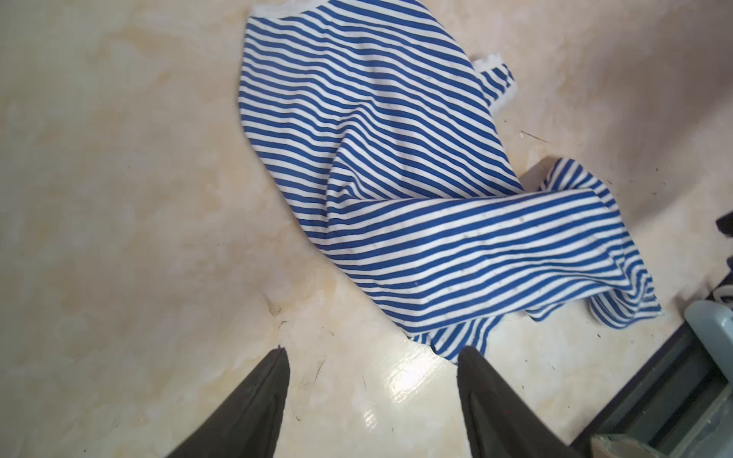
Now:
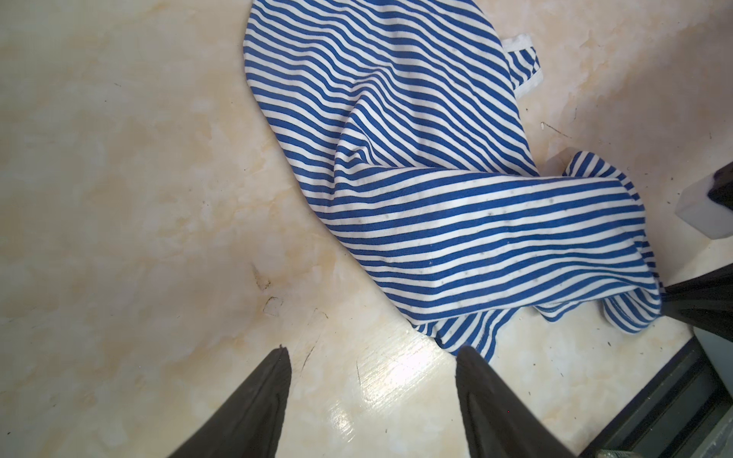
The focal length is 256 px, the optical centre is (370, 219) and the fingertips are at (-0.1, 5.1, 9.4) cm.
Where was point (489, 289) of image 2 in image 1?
[472, 301]
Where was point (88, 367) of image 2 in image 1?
[139, 393]
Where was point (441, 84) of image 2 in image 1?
[418, 112]
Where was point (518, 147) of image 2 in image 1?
[497, 161]
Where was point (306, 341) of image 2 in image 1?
[316, 356]
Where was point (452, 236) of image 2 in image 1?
[433, 258]
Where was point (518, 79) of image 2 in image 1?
[493, 96]
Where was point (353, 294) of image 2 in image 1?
[354, 312]
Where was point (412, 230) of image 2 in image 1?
[397, 256]
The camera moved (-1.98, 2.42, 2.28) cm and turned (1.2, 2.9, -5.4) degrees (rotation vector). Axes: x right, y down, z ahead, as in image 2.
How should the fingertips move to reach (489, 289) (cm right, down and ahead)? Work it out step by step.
In image 1: (472, 301)
Lens distortion: small
Without the rotation = (472, 301) rotated by (-1.2, -2.9, 5.4) degrees = (450, 314)
Parallax in x = 450 − 489 = -39 px
Pixels from centre = 450 − 370 = 80 px
Depth = (focal length × move right − pixels from centre × move ahead) / parallax = (256 × (-1.98) − 80 × 2.28) / (-39) = (-506.88 − 182.4) / (-39) = -689.28 / (-39) = 17.7 cm
Right of the camera ≈ 8.3 cm
Down from the camera ≈ 4.5 cm
Offset = (right, down, depth) − fingertips = (8.3, 4.5, 17.7) − (-0.1, 5.1, 9.4) = (8.4, -0.6, 8.3) cm
Would closing now pinch that exact spot? no
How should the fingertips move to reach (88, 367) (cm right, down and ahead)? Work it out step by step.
In image 1: (139, 393)
Lens distortion: small, but non-square pixels can throw off triangulation
Depth by eye ≈ 16.7 cm
Right of the camera ≈ -18.4 cm
Down from the camera ≈ 9.1 cm
Offset = (right, down, depth) − fingertips = (-18.4, 9.1, 16.7) − (-0.1, 5.1, 9.4) = (-18.3, 4.0, 7.3) cm
Would closing now pinch that exact spot? no
